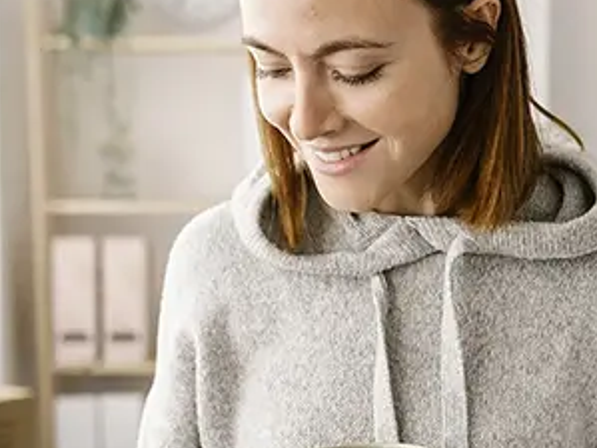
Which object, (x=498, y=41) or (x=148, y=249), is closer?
(x=498, y=41)

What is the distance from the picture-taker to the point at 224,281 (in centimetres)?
112

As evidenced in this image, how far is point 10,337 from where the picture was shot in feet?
12.7

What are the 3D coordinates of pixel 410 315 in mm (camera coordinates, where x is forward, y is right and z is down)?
(1090, 78, 63)

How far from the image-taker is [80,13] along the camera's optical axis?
3.84 metres

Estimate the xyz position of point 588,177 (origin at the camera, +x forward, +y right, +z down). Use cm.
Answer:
(113, 21, -3)

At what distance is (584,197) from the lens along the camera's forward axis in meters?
1.12

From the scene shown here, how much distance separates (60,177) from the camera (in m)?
4.05

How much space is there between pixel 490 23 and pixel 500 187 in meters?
0.11

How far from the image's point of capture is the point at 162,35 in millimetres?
4079

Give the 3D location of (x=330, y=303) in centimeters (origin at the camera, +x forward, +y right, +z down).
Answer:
(110, 2, 6)

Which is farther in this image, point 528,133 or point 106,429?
point 106,429

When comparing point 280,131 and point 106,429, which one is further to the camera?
point 106,429

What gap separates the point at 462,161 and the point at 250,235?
6.2 inches

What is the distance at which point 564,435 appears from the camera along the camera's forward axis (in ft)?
3.44

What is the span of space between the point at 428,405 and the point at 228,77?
306 cm

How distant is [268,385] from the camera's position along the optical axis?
3.59 feet

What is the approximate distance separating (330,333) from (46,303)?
2798 mm

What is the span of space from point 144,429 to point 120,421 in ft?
8.94

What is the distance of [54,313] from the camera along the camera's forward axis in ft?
12.4

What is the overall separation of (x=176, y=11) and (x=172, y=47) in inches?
9.5
